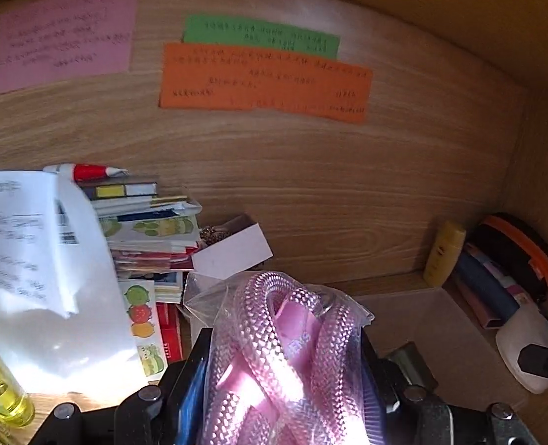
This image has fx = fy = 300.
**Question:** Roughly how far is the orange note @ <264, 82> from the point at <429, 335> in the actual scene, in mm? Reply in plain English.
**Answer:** ~312 mm

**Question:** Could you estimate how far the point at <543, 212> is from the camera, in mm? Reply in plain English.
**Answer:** Somewhere near 341 mm.

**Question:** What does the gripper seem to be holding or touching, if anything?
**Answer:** A clear plastic bag with pink braided cord

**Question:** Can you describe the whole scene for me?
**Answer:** A wooden shelf or desk nook has colourful handwritten notes stuck to its back panel. On the left are a curled white paper, a stack of books and papers, and a container of yellow liquid, while a yellow bottle and some dark items sit on the right. In the foreground, a black gripper is at a clear bag containing pink braided cord.

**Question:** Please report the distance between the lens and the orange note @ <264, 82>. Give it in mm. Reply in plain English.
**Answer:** Around 266 mm.

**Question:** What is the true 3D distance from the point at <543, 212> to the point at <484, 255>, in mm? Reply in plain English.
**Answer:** Straight line: 135 mm.

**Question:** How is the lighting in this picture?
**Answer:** It is uneven, with bright light on the white paper at the left and dimmer, shadowed areas elsewhere.

